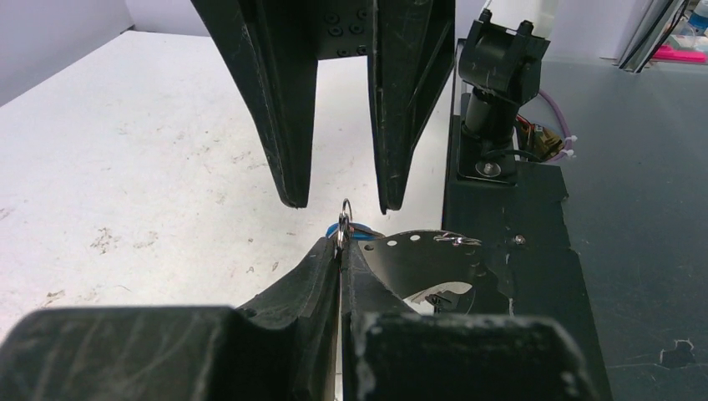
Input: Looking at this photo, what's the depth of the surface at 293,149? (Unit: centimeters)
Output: 14.1cm
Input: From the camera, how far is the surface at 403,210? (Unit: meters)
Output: 0.408m
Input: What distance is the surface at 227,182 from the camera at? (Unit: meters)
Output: 0.442m
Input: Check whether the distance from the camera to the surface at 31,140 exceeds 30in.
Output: no
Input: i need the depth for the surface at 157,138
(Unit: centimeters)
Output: 50.9cm
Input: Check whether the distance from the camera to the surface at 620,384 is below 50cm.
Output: yes
